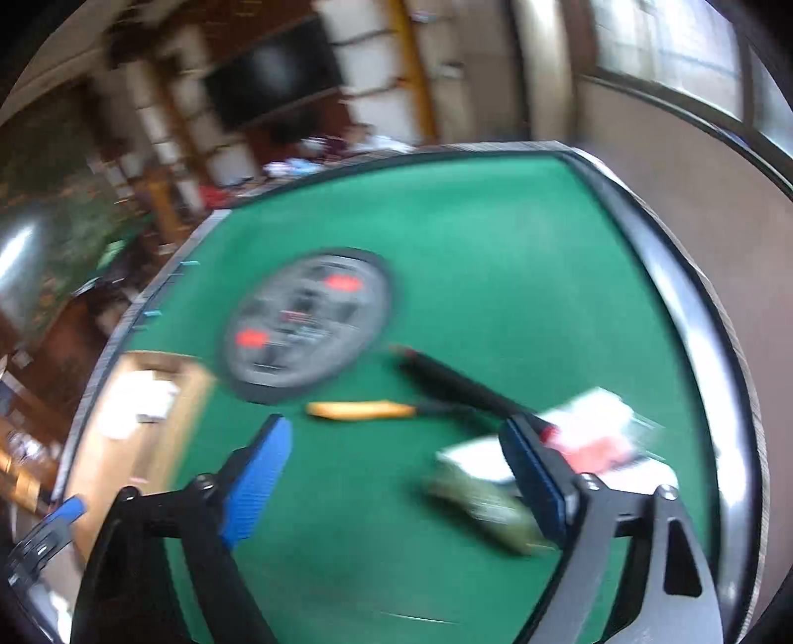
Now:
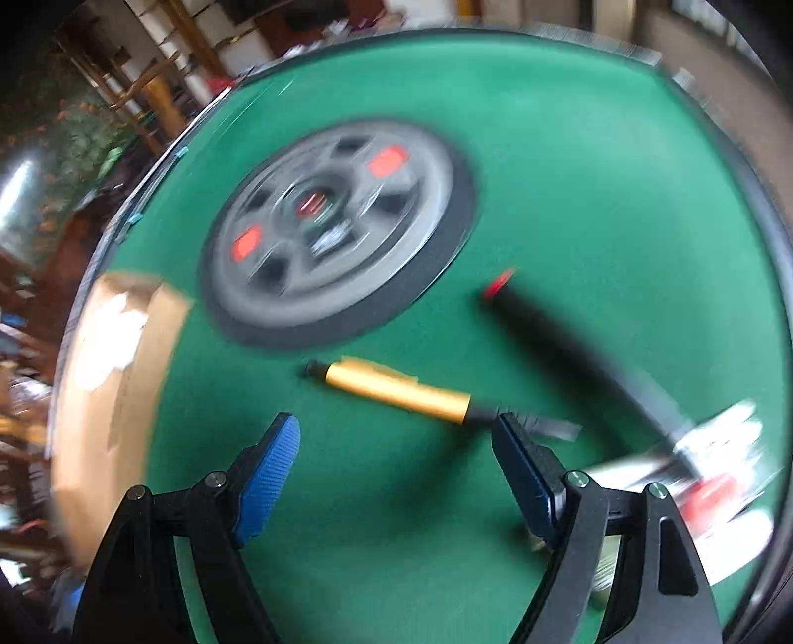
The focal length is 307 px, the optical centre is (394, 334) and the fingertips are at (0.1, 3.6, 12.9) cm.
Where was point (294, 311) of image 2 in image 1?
[289, 377]
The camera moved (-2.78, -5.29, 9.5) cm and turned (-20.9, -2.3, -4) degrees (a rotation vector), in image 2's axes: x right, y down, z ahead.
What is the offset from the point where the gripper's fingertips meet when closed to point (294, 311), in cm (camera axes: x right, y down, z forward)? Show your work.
Same point in image 1: (289, 377)
Lens distortion: too large to triangulate
Depth ≈ 18.1 cm
Right of the camera ≈ -6.1 cm
Down from the camera ≈ -1.4 cm
Offset = (right, down, depth) - fingertips = (-6.1, -1.4, 18.1) - (0.1, 3.6, 12.9) = (-6.2, -5.0, 5.2) cm
If I closed now, would that point be between the fingertips? no
